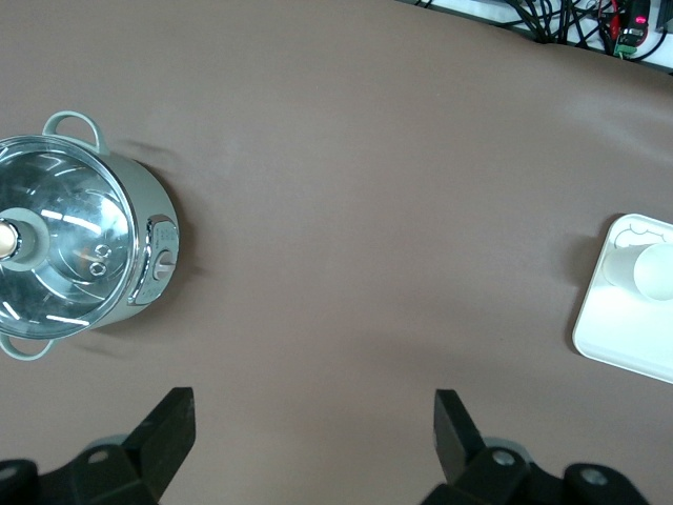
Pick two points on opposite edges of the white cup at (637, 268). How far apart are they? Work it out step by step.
Real size ≈ 6.5 cm
Edges: (637, 245), (637, 294)
Apparent size = 294 − 245 = 49 px
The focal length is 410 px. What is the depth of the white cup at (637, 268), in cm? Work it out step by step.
Distance from the camera = focal length × real size ÷ apparent size = 410 × 6.5 ÷ 49 = 54.4 cm
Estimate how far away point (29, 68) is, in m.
0.599
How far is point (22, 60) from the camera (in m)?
0.599
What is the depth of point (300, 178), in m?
0.601
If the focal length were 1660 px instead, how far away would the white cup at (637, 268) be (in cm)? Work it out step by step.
Distance from the camera = focal length × real size ÷ apparent size = 1660 × 6.5 ÷ 49 = 220.2 cm
